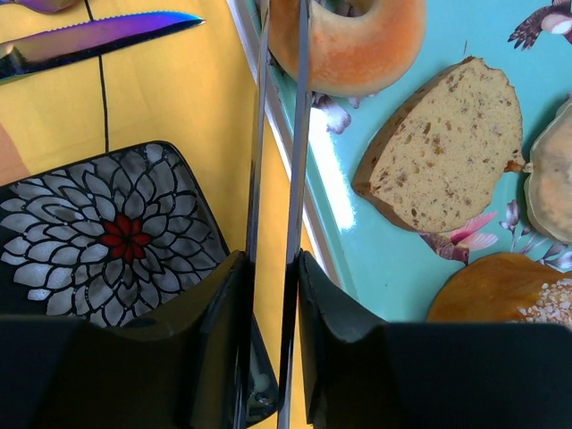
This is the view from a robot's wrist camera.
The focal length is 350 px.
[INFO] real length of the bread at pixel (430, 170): 11.2 centimeters
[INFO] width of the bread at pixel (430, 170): 8.0 centimeters
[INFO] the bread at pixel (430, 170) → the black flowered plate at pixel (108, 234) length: 20.1 centimeters
